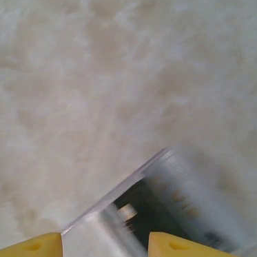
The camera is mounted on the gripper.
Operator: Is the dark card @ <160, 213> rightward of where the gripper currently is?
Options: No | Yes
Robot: Yes
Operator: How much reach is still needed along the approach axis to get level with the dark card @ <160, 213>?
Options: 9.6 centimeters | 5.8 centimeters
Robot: 9.6 centimeters
